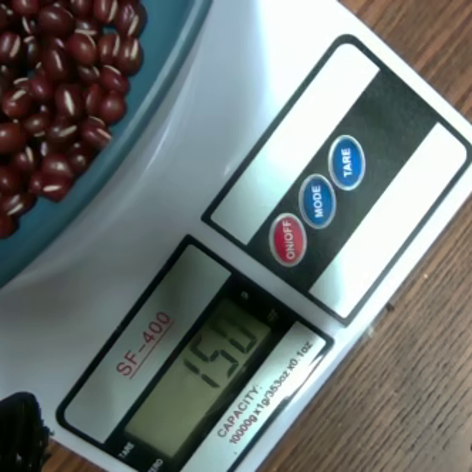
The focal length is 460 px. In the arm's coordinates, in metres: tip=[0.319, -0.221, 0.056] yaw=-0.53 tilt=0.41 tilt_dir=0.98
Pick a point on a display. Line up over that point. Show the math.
Display: pixel (202, 374)
Going straight down, the gripper lands at: (265, 360)
Gap right in the image ≈ -0.019 m
Gap up in the image ≈ -0.004 m
Image right, in the arm's axes = (cos(yaw), sin(yaw)) = (cos(-0.53), sin(-0.53)) = (0.863, -0.506)
Image up, in the arm's axes = (-sin(yaw), cos(yaw)) = (0.506, 0.863)
Move = gap right · image right + gap up · image up = -0.019 · (0.863, -0.506) + (-0.004) · (0.506, 0.863) = (-0.018, 0.006) m
Goal = tip + move = (0.319, -0.221) + (-0.018, 0.006) = (0.301, -0.215) m
Distance to move = √((-0.018)² + 0.006²) = 0.019 m
Lined up to begin with (within 0.02 m)? 0.019 < 0.02, so yes
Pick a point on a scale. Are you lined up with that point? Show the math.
Scale: pixel (177, 326)
Going straight down, the gripper lands at: (265, 360)
Gap right in the image ≈ -0.026 m
Gap up in the image ≈ 0.010 m
Image right, in the arm's axes = (cos(yaw), sin(yaw)) = (cos(-0.53), sin(-0.53)) = (0.863, -0.506)
Image up, in the arm's axes = (-sin(yaw), cos(yaw)) = (0.506, 0.863)
Move = gap right · image right + gap up · image up = -0.026 · (0.863, -0.506) + 0.010 · (0.506, 0.863) = (-0.017, 0.022) m
Goal = tip + move = (0.319, -0.221) + (-0.017, 0.022) = (0.302, -0.199) m
Distance to move = √((-0.017)² + 0.022²) = 0.028 m
Lined up (within 0.02 m)? 0.028 ≥ 0.02, so no
